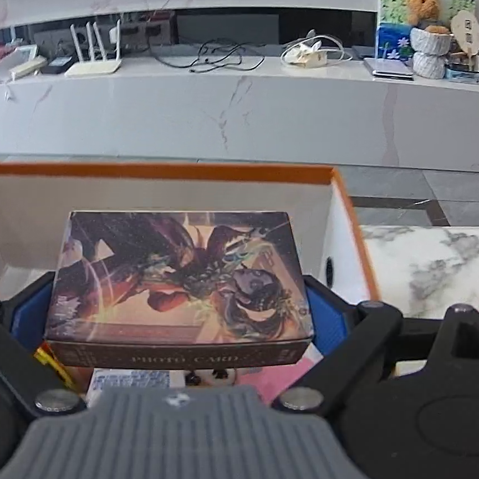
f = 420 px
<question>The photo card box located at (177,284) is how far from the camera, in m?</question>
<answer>0.120 m</answer>
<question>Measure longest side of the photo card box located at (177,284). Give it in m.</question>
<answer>0.075 m</answer>
